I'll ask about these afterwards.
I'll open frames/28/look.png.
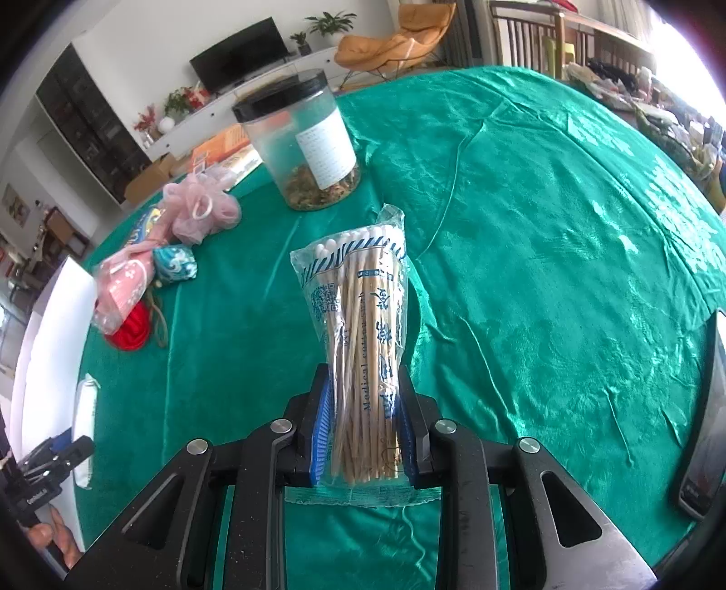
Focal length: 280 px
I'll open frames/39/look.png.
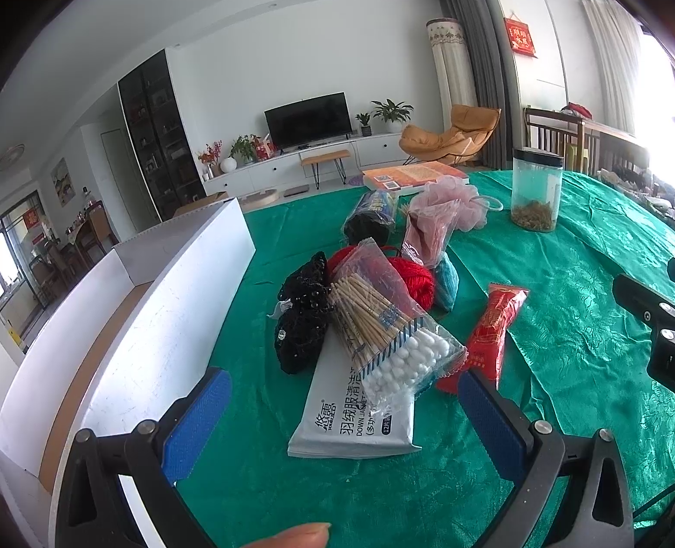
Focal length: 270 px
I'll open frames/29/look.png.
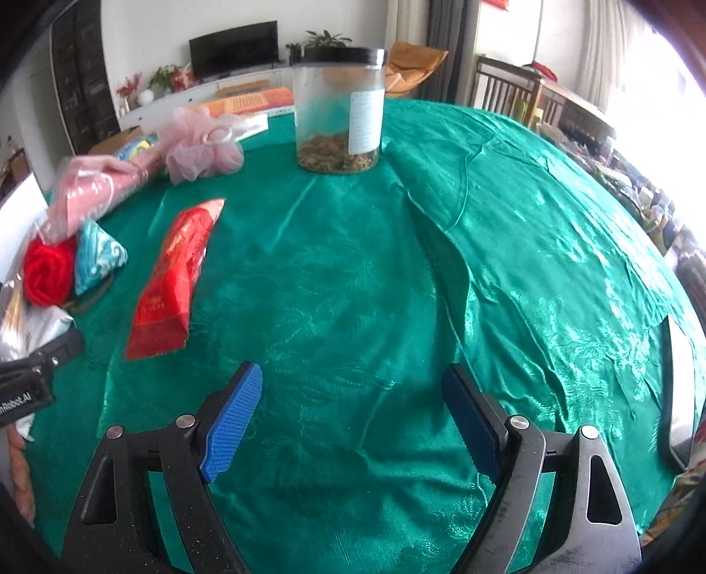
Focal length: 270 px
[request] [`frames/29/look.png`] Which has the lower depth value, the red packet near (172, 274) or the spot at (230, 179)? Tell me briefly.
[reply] The red packet near (172, 274) is closest.
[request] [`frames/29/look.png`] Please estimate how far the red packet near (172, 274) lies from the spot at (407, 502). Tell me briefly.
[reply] Close to 15.2 centimetres.
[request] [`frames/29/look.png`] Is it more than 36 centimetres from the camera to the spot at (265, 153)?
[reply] no
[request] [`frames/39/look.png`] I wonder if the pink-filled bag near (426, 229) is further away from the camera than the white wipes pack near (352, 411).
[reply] yes
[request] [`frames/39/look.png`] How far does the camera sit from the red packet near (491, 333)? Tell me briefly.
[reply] I'd estimate 17.4 centimetres.
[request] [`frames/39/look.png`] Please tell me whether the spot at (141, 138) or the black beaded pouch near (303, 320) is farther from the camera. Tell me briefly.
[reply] The spot at (141, 138).
